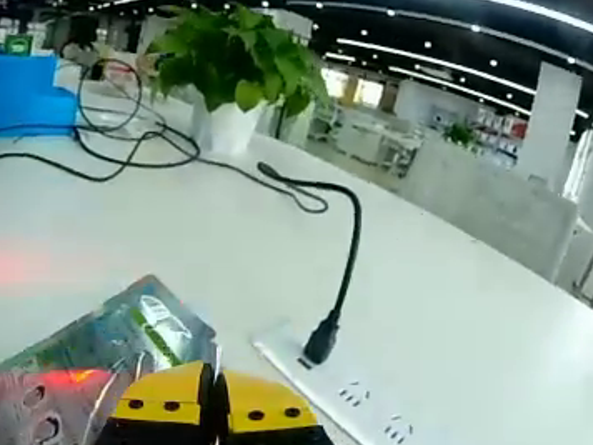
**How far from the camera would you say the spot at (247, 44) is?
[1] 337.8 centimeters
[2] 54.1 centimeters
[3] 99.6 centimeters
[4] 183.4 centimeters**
2

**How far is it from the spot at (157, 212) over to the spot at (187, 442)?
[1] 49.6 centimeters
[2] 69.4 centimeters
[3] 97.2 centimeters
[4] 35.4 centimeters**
4

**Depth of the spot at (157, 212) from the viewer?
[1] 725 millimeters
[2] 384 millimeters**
2

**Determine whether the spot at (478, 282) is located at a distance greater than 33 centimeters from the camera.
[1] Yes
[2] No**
1

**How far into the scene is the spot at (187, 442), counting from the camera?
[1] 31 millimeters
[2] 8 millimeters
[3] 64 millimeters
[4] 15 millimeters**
3

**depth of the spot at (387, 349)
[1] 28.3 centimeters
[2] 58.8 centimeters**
1

